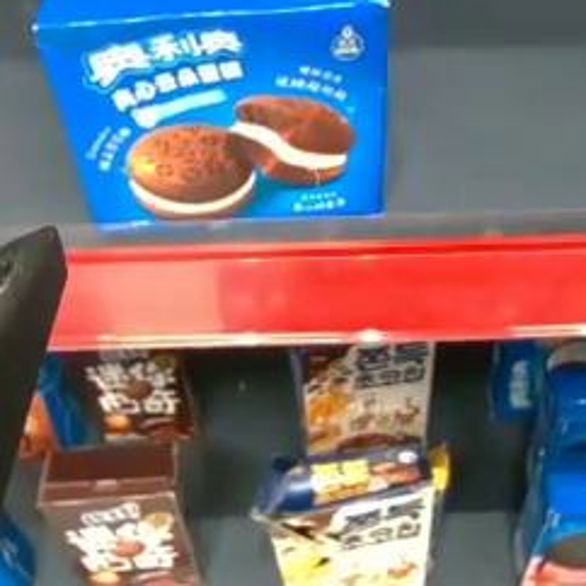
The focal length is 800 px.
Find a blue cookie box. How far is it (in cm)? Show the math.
Position in the image: (231, 1)
Opposite edges: (50, 73), (386, 67)
Size in pixels = √((386 - 50)² + (73 - 67)²) = 336 px
Actual size ≈ 10.3 cm
Distance = focal length × actual size / size in pixels = 800 × 10.3 / 336 = 24.5 cm
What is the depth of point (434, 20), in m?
0.383
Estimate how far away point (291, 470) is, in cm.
52.0
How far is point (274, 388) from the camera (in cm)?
73.6
